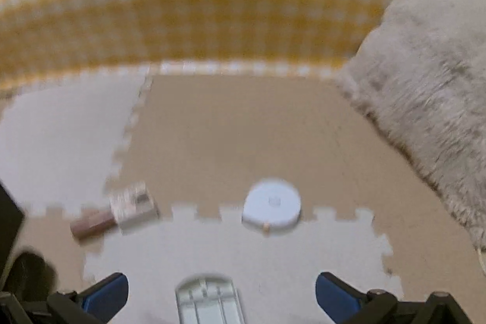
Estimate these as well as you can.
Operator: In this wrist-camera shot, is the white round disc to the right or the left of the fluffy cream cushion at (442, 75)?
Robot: Left
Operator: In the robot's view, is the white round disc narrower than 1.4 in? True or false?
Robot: False
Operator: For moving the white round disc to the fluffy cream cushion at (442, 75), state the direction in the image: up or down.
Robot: Up
